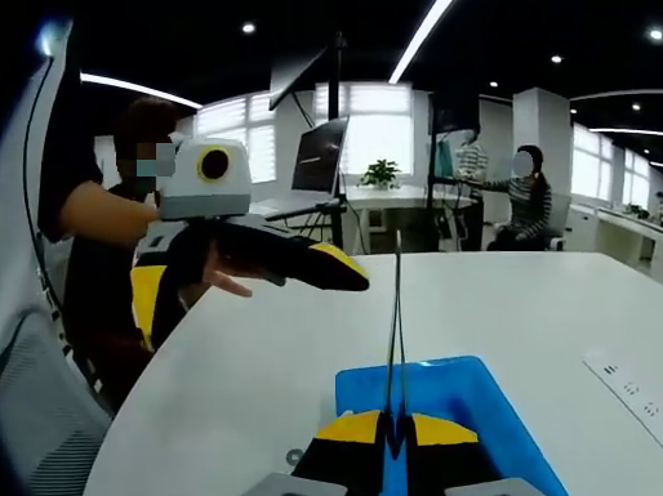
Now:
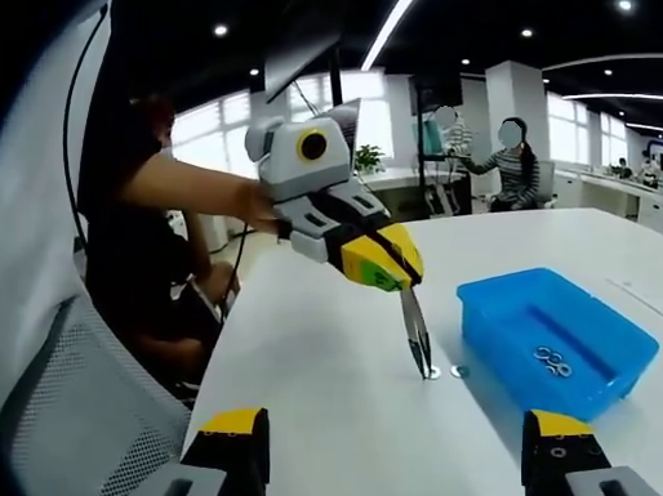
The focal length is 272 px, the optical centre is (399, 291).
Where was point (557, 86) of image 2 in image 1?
[584, 118]
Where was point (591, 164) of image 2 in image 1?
[611, 201]
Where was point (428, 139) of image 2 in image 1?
[440, 161]
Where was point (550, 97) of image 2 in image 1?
[576, 128]
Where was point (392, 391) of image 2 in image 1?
[247, 464]
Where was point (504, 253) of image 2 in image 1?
[465, 309]
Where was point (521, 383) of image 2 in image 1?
out of view
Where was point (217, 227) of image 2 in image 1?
hidden
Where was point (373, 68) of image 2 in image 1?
[400, 82]
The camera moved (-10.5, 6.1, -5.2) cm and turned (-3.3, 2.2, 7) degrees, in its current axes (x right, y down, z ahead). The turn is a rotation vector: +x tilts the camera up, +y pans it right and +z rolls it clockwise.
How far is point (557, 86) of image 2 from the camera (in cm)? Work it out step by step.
Same point in image 1: (584, 118)
Lens distortion: too large to triangulate
Depth by eye ≈ 338.6 cm
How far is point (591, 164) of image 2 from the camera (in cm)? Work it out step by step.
Same point in image 1: (611, 201)
Lens distortion: too large to triangulate
Depth by eye ≈ 430.4 cm
